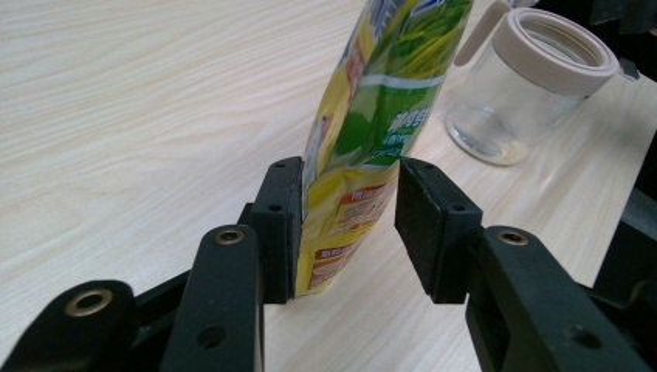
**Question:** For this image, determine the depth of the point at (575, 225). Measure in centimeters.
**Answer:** 26.0 cm.

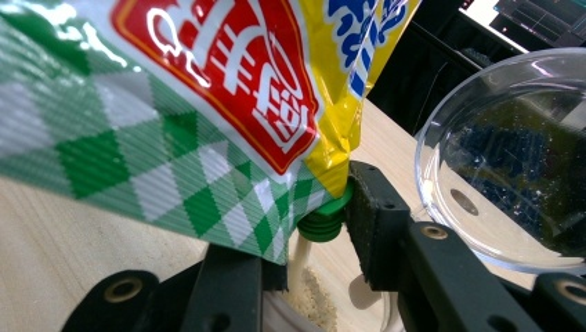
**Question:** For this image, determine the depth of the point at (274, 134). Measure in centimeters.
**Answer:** 6.4 cm.

